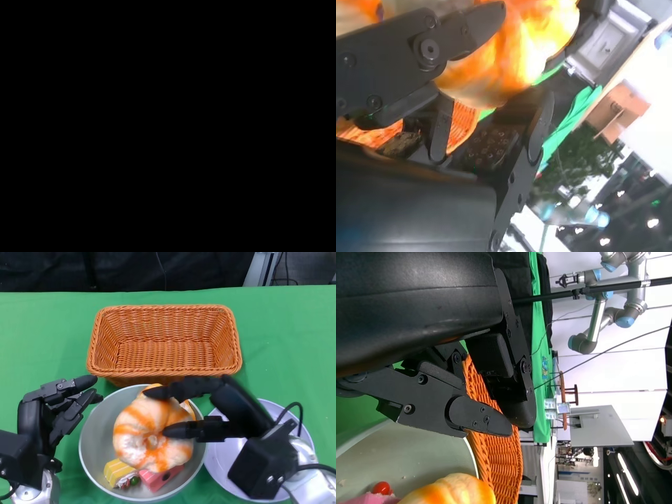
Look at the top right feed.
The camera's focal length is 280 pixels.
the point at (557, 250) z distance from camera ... 193 cm
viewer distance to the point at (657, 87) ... 226 cm
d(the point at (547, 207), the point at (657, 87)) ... 141 cm
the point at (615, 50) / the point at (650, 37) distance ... 36 cm
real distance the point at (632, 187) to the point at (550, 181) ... 188 cm
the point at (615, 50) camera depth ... 207 cm
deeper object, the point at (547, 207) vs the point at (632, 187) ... The point at (632, 187)
